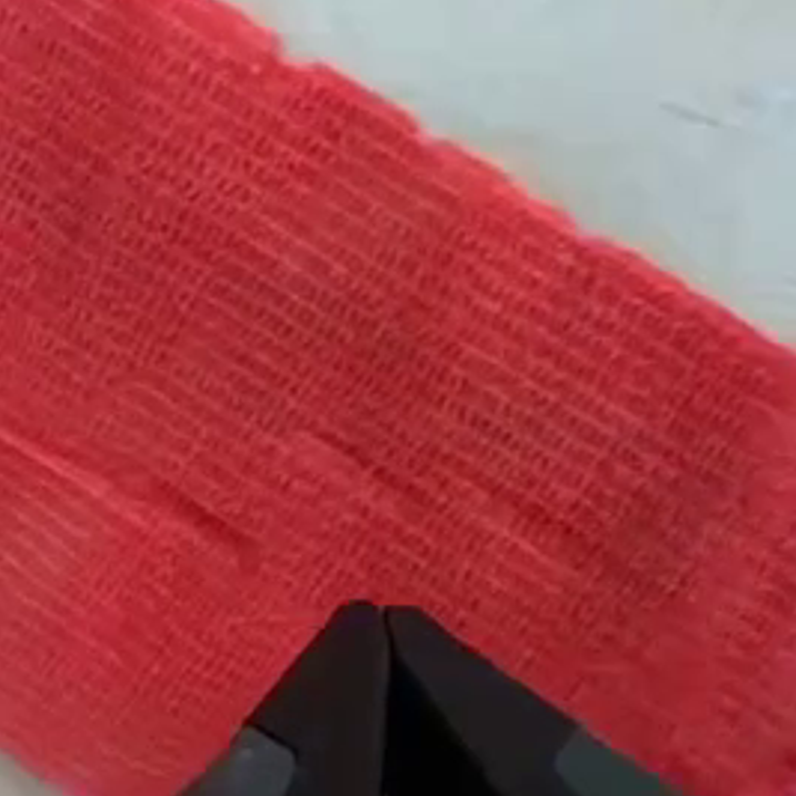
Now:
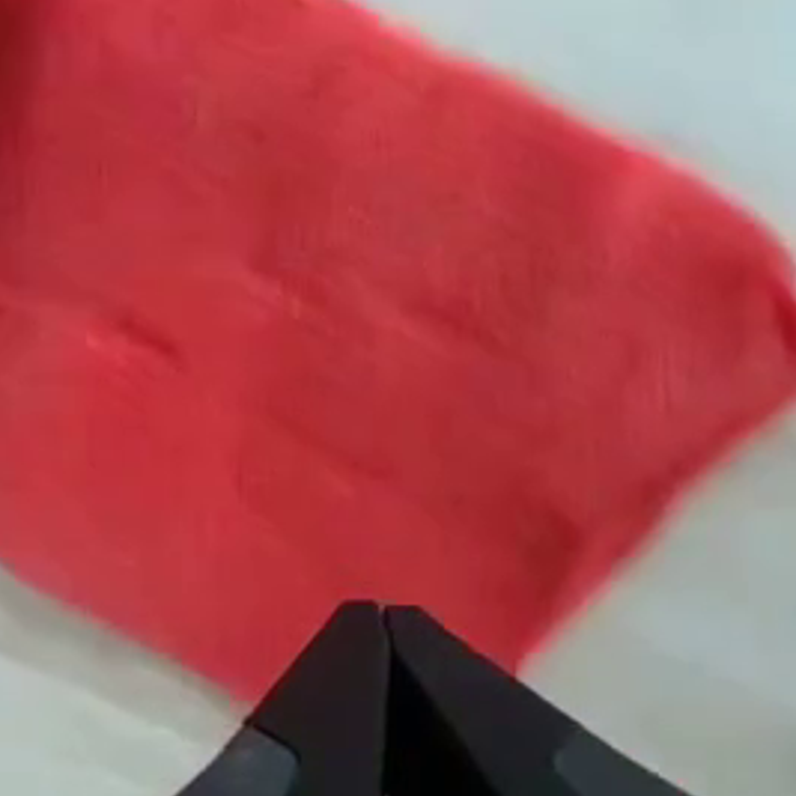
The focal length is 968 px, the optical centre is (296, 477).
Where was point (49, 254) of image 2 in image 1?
[92, 418]
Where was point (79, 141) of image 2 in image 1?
[137, 291]
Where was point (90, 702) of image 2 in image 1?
out of view
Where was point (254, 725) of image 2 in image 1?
on the gripper
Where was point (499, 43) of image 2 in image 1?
[658, 223]
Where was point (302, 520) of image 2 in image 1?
hidden
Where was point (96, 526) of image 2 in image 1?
[129, 730]
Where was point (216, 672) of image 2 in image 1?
out of view
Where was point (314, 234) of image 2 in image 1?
[417, 424]
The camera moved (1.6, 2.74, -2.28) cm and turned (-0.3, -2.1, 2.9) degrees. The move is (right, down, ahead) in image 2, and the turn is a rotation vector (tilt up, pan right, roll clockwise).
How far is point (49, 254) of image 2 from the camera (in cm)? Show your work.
Same point in image 1: (92, 418)
Lens distortion: small
Corrected for the turn = (92, 418) rotated by (0.3, 2.1, -2.9) degrees = (126, 423)
Disparity in y = 423 - 254 = 169 px
Pixels from centre = 423 - 477 = -54 px
Depth = (focal length · move down - pixels from centre · move ahead) / disparity = (968 · 2.74 - (-54) · (-2.28)) / 169 = (2652.32 - 123.12) / 169 = 2529.2 / 169 = 15.0 cm
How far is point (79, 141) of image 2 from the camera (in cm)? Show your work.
Same point in image 1: (137, 291)
Lens distortion: small
Corrected for the turn = (137, 291) rotated by (0.3, 2.1, -2.9) degrees = (164, 294)
Disparity in y = 294 - 141 = 153 px
Pixels from centre = 294 - 477 = -183 px
Depth = (focal length · move down - pixels from centre · move ahead) / disparity = (968 · 2.74 - (-183) · (-2.28)) / 153 = (2652.32 - 417.24) / 153 = 2235.08 / 153 = 14.6 cm
